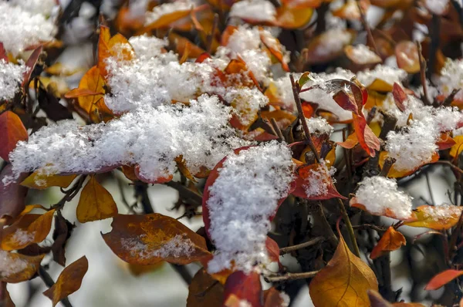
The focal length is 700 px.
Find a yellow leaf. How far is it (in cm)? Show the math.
Position in the image: (47, 180)
Edges: (21, 183), (76, 176)
Span in the image = √((76 − 21)² + (183 − 176)²) = 55 px
Actual span ≈ 2.2 cm
Distance = focal length × actual span ÷ span in the image = 700 × 2.2 ÷ 55 = 28.0 cm
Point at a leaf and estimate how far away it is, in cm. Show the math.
Position in the image: (154, 240)
Edges: (103, 234), (207, 248)
Span in the image = √((207 − 103)² + (248 − 234)²) = 105 px
Actual span ≈ 4.0 cm
Distance = focal length × actual span ÷ span in the image = 700 × 4.0 ÷ 105 = 26.7 cm
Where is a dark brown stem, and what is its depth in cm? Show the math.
Position in the image: (302, 117)
Edges: (290, 75), (317, 162)
Span in the image = √((317 − 290)² + (162 − 75)²) = 91 px
Actual span ≈ 3.4 cm
Distance = focal length × actual span ÷ span in the image = 700 × 3.4 ÷ 91 = 26.2 cm
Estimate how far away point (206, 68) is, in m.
0.304
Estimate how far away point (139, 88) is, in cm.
29.6
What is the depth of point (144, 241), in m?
0.269
